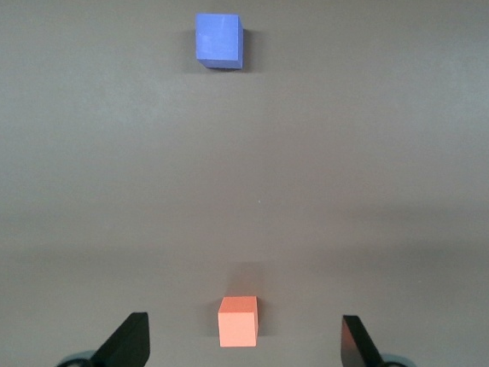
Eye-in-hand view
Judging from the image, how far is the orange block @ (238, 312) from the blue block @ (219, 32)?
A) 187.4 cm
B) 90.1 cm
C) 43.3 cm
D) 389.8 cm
C

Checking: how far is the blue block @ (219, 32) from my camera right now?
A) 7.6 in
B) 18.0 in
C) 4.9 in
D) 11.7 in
B

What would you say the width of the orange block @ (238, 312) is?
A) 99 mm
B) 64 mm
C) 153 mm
B

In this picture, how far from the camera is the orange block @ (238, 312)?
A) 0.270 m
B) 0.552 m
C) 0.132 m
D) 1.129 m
B

